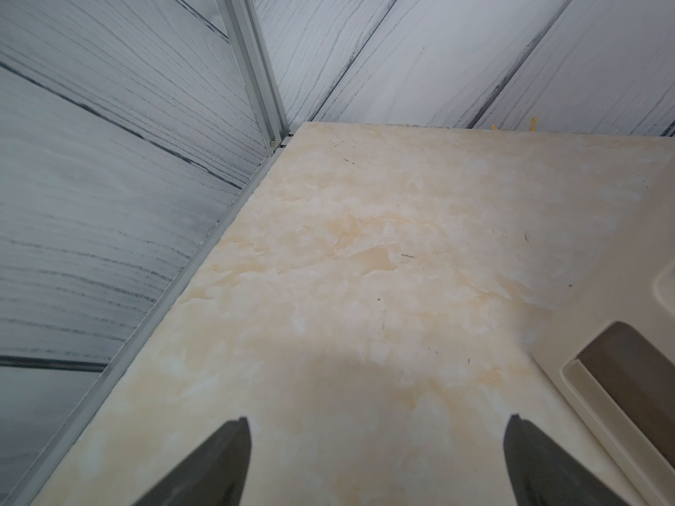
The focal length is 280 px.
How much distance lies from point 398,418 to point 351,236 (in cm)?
14.8

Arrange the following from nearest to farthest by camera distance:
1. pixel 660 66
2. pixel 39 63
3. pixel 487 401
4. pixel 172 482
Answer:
1. pixel 172 482
2. pixel 487 401
3. pixel 39 63
4. pixel 660 66

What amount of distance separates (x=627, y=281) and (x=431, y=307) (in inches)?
4.64

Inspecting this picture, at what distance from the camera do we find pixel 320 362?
0.190 metres

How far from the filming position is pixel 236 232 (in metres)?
0.287

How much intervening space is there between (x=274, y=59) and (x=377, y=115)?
0.153m

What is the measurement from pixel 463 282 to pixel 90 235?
300 mm

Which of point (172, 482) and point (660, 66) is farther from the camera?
point (660, 66)

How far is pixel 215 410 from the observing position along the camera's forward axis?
182mm

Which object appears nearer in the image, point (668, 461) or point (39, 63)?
point (668, 461)

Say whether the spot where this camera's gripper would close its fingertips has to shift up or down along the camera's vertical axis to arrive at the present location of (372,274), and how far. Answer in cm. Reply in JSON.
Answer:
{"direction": "up", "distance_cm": 3.8}

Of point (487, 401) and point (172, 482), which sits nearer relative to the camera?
point (172, 482)

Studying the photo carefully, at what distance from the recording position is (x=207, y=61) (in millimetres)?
347

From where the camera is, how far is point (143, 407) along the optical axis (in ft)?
0.626

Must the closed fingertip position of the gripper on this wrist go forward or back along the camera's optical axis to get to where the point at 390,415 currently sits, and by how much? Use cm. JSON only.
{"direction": "forward", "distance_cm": 7.0}

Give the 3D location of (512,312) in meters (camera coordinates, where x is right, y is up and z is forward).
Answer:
(0.126, -0.040, 0.189)

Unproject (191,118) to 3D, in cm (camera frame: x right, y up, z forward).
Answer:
(-15.5, 13.5, 33.4)

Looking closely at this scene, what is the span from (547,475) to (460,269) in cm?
16.9

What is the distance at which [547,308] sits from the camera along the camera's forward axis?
18.6cm

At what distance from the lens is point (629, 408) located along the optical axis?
0.402ft

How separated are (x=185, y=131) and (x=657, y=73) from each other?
498mm

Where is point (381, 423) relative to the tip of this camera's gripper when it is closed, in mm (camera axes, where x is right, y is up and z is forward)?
(16, -39, 69)

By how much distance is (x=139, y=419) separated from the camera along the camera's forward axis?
0.186 metres

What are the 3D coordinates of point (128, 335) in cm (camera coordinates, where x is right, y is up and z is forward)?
(-19.5, -7.4, 28.7)

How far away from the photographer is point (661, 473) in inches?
4.43

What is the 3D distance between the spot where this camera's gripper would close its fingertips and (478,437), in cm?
9.7

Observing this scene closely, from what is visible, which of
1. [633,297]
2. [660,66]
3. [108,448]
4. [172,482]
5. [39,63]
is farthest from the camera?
[660,66]
